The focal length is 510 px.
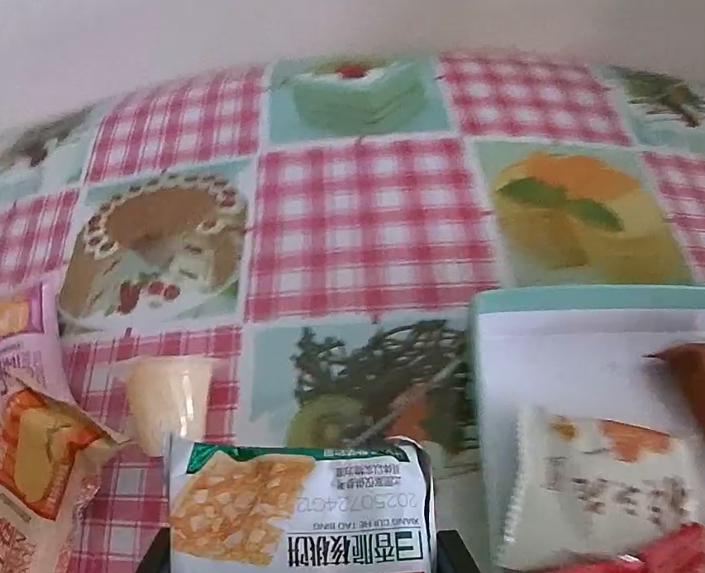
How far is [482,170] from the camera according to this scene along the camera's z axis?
0.913 ft

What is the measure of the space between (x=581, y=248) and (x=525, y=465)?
129mm

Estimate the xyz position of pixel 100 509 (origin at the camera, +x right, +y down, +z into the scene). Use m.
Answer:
(-0.106, 0.090, 0.179)

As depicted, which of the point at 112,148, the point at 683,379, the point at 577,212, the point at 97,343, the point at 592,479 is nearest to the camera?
the point at 592,479

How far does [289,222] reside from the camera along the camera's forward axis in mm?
266

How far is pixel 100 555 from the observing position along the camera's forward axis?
166 mm

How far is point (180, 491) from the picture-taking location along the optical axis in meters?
0.096

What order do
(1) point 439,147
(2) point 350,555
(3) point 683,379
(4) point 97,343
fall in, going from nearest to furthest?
(2) point 350,555
(3) point 683,379
(4) point 97,343
(1) point 439,147

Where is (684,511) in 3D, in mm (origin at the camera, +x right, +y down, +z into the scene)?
(122, 71, 141)

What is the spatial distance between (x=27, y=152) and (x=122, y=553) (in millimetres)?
315

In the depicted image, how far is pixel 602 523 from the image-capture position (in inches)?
5.70

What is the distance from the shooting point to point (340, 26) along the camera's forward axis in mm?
356

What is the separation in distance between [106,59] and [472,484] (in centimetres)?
40.5

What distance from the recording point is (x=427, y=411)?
198 millimetres

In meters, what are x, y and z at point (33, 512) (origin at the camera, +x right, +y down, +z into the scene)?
(-0.114, 0.075, 0.142)

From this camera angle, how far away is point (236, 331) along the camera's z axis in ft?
0.745

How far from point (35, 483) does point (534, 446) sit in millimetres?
183

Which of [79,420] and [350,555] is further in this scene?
[79,420]

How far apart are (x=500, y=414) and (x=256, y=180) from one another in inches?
7.25

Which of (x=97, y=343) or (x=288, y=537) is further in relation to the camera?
(x=97, y=343)

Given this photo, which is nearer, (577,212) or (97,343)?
(97,343)

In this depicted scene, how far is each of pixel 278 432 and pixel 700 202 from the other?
0.939 feet

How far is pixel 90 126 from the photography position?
33.3 centimetres
